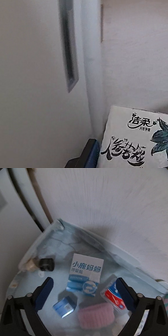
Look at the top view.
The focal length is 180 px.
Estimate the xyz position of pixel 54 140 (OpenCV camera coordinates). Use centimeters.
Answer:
(-5.2, 9.1, 29.0)

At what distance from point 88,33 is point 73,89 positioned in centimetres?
11.0

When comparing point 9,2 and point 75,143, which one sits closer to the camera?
point 9,2

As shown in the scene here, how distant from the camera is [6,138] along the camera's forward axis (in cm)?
18.1

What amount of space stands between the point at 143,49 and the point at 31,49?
231 mm

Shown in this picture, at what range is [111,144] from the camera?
103 millimetres

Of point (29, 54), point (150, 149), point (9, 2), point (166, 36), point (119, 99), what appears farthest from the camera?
point (119, 99)

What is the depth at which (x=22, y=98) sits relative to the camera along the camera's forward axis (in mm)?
207

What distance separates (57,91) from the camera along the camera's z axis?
28.8 cm

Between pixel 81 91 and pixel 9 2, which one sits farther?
pixel 81 91

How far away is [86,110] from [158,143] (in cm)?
31.9

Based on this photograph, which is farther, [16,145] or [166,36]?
[166,36]

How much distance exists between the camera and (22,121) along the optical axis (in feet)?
0.684

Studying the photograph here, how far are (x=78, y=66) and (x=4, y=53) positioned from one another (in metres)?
0.191

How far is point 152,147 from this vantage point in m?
0.094

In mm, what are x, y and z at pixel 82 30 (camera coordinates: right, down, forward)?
(-7, -100, 333)

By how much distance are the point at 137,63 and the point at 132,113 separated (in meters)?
0.283

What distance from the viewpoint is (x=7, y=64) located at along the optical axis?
17.8cm

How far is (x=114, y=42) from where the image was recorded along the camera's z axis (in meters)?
0.369

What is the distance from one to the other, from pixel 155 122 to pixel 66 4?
0.233m

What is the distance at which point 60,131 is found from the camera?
31.0cm

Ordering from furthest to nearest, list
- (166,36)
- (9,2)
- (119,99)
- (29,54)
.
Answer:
(119,99) → (166,36) → (29,54) → (9,2)

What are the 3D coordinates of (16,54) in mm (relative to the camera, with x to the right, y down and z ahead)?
(-76, -33, 188)
